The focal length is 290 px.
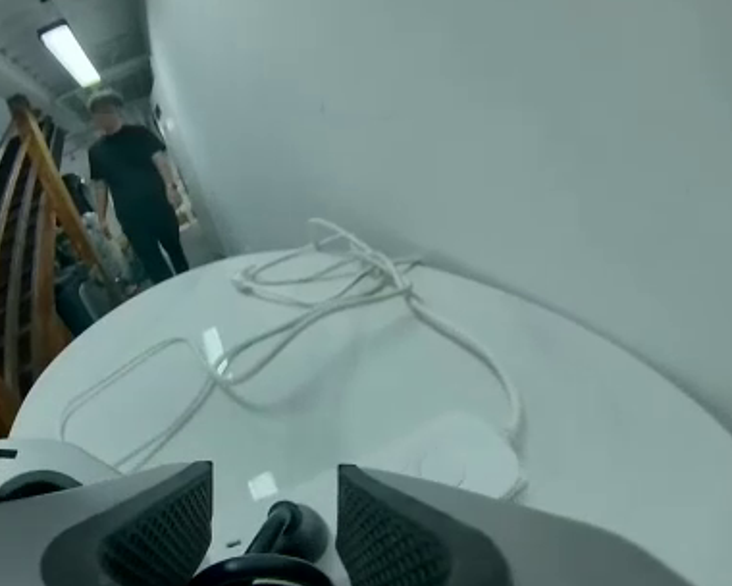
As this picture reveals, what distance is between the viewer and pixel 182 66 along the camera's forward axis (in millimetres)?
1041

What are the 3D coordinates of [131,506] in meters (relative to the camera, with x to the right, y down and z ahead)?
(-0.056, 0.055, 0.046)

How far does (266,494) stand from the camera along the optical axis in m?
0.14

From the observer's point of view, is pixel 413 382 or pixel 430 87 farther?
pixel 430 87

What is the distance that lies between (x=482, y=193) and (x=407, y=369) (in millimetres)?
180

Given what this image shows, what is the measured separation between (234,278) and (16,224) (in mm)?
2010

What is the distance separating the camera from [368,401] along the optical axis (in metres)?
0.20

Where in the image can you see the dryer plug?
[301, 525]

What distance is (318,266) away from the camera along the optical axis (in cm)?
42.2

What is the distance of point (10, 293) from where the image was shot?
0.75m

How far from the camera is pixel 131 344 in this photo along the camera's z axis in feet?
1.03

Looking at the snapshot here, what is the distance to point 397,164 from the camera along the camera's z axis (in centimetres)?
36.2

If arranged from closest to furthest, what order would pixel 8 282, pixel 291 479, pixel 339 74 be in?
pixel 291 479 < pixel 339 74 < pixel 8 282

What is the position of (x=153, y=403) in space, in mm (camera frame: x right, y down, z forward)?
(-197, 106, 213)

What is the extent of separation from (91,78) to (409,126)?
325.2cm

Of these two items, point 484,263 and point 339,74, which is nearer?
point 484,263

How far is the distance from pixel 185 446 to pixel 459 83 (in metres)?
0.39

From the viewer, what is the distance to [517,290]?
0.29m
